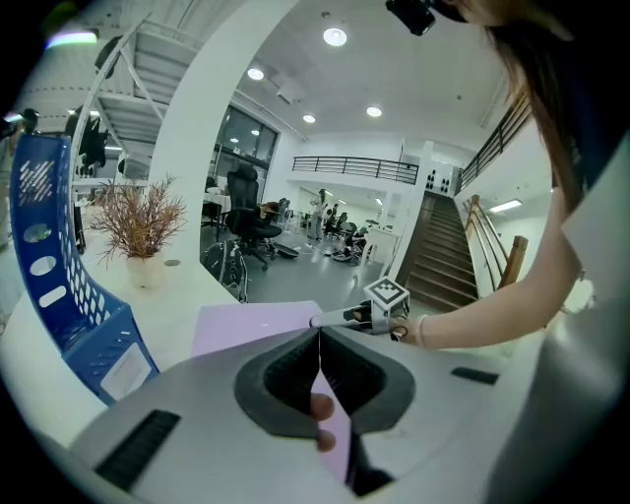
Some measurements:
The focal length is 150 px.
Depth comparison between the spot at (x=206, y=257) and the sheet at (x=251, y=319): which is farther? spot at (x=206, y=257)
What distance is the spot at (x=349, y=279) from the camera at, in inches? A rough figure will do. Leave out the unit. 83
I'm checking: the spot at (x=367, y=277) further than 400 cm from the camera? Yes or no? no
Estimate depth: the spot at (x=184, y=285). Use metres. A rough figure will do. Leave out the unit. 0.31
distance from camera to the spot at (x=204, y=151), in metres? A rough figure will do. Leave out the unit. 0.48
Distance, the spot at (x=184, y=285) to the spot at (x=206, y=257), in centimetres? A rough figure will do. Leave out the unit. 55
